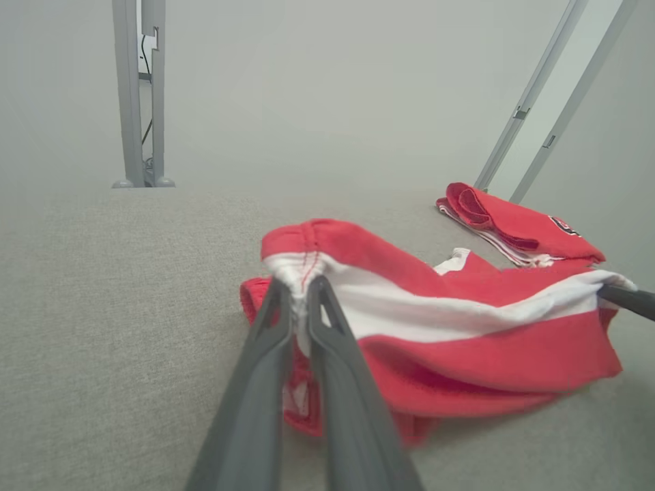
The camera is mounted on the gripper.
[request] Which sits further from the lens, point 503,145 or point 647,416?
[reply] Point 503,145 is farther.
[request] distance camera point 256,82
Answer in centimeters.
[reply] Maybe 64.0 cm.
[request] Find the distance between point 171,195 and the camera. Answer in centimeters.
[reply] It's 36.6 cm away.
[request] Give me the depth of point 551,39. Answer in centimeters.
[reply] I'd estimate 89.0 cm.
